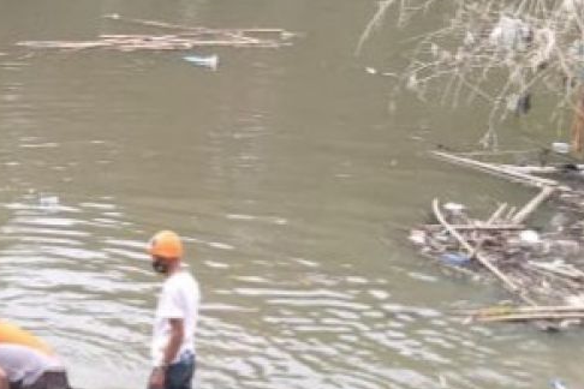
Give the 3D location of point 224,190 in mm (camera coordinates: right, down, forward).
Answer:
(-728, -46, 16063)

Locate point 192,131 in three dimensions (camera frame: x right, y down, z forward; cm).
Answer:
(-122, -77, 1838)

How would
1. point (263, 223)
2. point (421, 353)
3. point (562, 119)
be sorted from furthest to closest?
point (562, 119) → point (263, 223) → point (421, 353)

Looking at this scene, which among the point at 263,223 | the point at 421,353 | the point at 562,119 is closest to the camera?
the point at 421,353

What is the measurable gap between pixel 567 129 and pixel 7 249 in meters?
8.10

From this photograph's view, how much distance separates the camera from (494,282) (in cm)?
1344

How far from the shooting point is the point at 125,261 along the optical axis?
13692 millimetres

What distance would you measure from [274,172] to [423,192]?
1.76m

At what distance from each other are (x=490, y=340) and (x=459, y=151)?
585 cm

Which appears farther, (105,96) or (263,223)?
(105,96)

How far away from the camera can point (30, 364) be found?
891cm

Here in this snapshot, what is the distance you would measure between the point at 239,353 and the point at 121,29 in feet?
45.6

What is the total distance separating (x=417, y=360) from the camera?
38.8 ft

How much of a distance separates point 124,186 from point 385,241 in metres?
3.05

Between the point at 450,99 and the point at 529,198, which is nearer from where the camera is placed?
the point at 529,198

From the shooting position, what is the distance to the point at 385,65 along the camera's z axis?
2328cm

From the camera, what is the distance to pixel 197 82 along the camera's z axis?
21.1 m

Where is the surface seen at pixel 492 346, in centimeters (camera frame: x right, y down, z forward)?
(159, 121, 1208)

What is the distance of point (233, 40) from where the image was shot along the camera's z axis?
24.2 metres

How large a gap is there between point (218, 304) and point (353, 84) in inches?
368

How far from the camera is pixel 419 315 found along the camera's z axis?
12777 millimetres

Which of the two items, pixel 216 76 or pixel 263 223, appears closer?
pixel 263 223

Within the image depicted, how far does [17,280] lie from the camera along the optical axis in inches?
512
